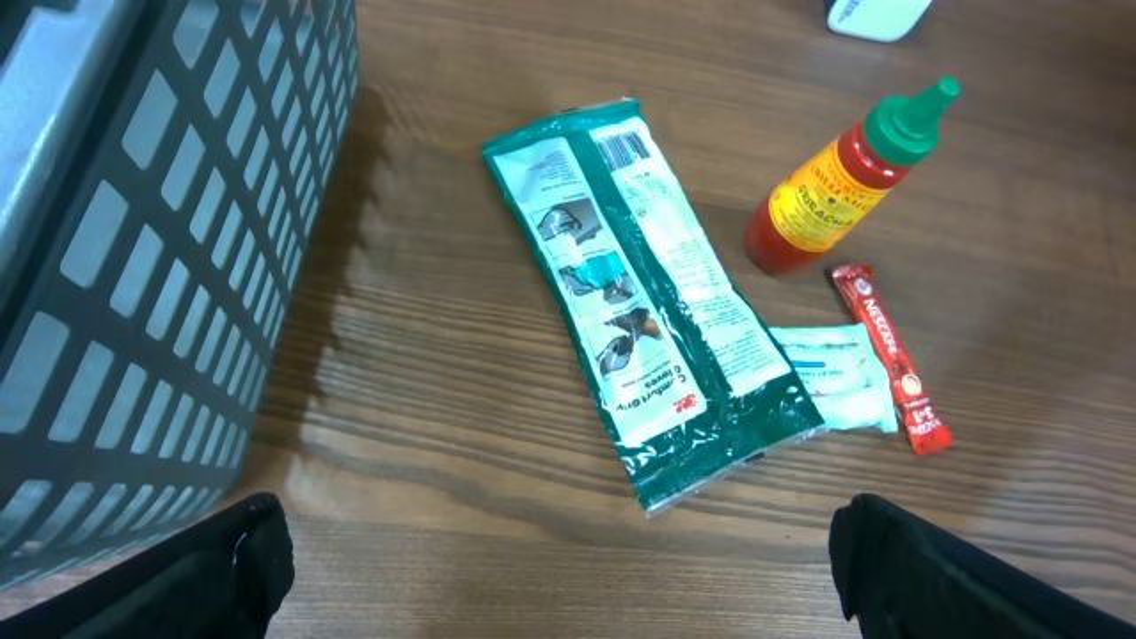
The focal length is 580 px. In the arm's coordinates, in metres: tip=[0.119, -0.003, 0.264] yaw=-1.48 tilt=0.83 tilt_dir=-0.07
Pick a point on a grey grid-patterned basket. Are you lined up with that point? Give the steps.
Grey grid-patterned basket: at (148, 304)
Going straight down, the gripper lands at: (488, 533)
Offset right in the image ~ -0.125 m
Offset up in the image ~ 0.069 m
Image right, in the arm's axes = (cos(yaw), sin(yaw)) = (cos(-1.48), sin(-1.48)) = (0.091, -0.996)
Image up, in the arm's axes = (-sin(yaw), cos(yaw)) = (0.996, 0.091)
Move = offset right * image right + offset up * image up = -0.125 * (0.091, -0.996) + 0.069 * (0.996, 0.091) = (0.057, 0.131) m
Target = tip + move = (0.119, -0.003) + (0.057, 0.131) = (0.176, 0.128) m
Length of the move = sqrt(0.057**2 + 0.131**2) = 0.143 m
Lined up (within 0.02 m)? 0.143 >= 0.02, so no
